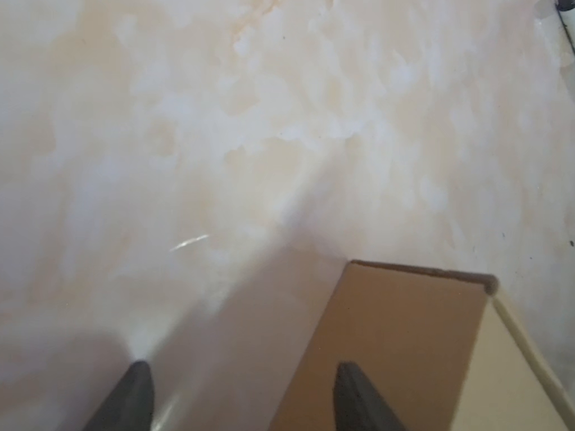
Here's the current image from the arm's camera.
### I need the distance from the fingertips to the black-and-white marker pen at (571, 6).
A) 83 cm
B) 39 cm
B

